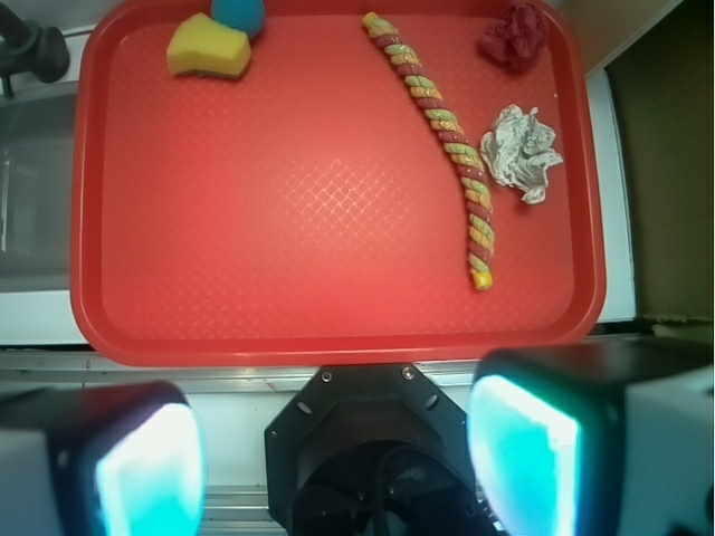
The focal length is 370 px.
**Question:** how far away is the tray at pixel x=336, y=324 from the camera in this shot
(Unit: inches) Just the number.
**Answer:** 11.1

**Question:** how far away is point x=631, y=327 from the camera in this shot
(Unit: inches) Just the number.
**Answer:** 12.0

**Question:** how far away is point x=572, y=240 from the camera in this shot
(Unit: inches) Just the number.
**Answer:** 11.3

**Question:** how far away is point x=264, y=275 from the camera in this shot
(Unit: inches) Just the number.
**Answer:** 11.1

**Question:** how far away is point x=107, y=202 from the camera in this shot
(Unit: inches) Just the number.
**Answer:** 11.1

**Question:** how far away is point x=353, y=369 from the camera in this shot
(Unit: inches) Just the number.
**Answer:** 10.5

